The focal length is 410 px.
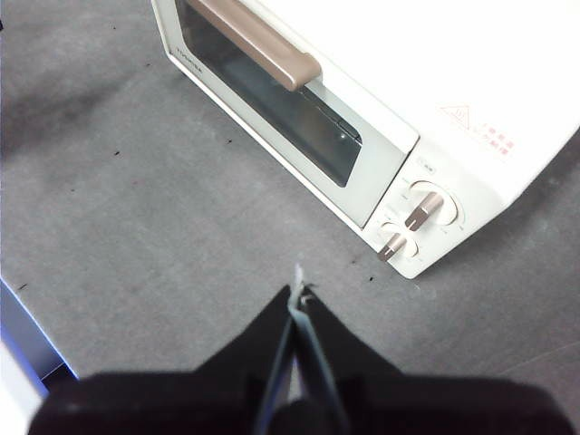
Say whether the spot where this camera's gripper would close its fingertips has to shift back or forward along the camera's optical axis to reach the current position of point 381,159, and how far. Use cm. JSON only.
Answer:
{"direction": "forward", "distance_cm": 15.5}

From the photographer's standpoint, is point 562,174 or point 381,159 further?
point 562,174

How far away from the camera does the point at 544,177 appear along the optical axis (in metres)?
0.484

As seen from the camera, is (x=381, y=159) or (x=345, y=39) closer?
(x=345, y=39)

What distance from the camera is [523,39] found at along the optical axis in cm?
27.2

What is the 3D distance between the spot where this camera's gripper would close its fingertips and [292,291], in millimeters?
16

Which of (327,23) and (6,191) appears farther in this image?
(6,191)

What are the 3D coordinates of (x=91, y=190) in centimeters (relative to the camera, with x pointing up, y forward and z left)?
(2.6, 42.0, 21.0)

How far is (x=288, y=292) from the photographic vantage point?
0.126 metres

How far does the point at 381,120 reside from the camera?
0.261 meters

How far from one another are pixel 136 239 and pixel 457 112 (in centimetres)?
31.2

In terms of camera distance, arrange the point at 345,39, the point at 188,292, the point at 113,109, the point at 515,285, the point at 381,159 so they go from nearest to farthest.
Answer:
the point at 345,39, the point at 381,159, the point at 188,292, the point at 515,285, the point at 113,109

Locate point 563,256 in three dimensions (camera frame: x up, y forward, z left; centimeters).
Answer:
(-4.3, 44.5, -28.8)

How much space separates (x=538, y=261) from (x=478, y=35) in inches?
10.88

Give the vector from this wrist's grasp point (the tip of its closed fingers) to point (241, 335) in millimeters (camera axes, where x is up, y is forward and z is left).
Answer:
(-2, -40, 13)

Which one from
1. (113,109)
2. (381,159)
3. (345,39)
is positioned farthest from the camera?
(113,109)

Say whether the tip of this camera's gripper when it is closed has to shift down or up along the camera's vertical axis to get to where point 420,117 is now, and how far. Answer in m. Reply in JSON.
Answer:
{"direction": "up", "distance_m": 0.084}

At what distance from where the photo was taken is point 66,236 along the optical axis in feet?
1.311

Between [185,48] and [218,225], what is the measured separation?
7.24 inches

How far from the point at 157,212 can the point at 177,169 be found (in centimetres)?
5.4

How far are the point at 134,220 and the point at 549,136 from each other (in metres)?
0.359

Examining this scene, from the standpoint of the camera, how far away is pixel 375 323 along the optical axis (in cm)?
39.7

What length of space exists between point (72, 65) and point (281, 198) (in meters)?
0.294

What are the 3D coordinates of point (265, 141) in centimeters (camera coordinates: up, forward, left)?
(7.7, 42.3, 3.3)

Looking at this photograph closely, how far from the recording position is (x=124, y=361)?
14.25 inches

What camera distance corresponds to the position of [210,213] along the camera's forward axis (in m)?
0.424

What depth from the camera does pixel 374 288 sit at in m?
0.411
